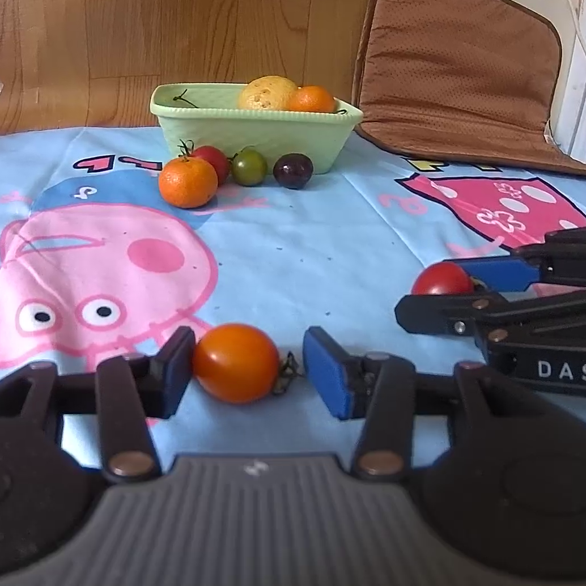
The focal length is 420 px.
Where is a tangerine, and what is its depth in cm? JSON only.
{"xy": [187, 183], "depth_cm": 26.0}
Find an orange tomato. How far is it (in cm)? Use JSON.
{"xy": [234, 362], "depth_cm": 13.7}
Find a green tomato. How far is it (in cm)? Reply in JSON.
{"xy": [250, 167], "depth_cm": 30.3}
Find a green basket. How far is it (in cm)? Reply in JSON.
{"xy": [212, 121], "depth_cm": 29.4}
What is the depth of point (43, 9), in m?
0.394
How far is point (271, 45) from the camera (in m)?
0.476
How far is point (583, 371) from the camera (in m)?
0.092
